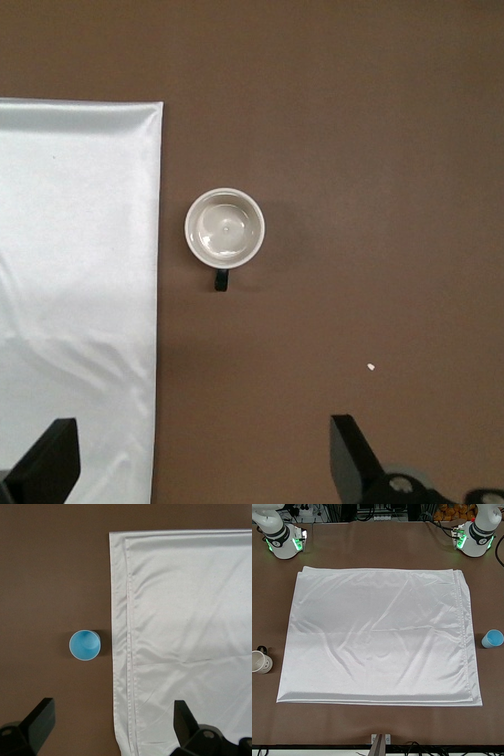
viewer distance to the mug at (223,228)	58.6 cm
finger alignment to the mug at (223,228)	right: 0.2 cm / up: 6.3 cm
